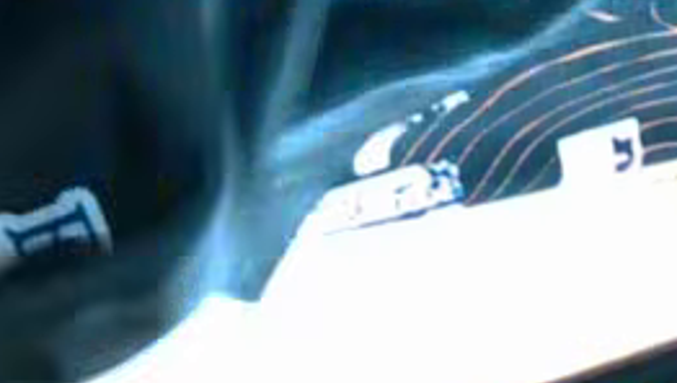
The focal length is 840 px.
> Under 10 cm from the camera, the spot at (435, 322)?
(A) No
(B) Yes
(A)
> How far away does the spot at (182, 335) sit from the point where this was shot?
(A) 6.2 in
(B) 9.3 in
(B)
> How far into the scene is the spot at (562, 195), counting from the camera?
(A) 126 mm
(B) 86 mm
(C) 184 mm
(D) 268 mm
(D)
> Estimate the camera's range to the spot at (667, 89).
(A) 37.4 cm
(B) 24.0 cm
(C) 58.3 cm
(B)
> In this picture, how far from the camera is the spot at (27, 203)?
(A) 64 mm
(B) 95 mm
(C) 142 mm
(C)
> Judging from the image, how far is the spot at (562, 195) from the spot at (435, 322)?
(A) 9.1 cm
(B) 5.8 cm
(B)
